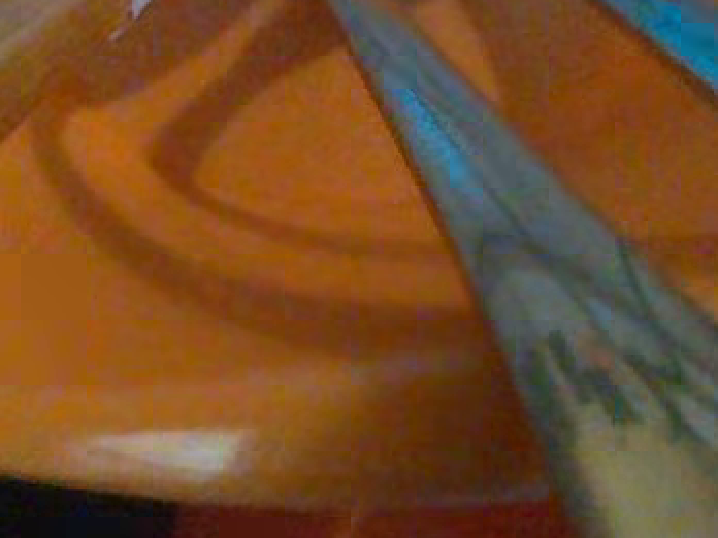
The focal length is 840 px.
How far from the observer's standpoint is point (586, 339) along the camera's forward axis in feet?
0.223

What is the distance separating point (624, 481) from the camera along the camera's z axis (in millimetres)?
61

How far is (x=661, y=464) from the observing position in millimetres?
62

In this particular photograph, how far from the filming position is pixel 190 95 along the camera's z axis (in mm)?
117

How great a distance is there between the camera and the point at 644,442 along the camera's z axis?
6.3cm

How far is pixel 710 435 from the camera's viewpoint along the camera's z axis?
0.063 meters
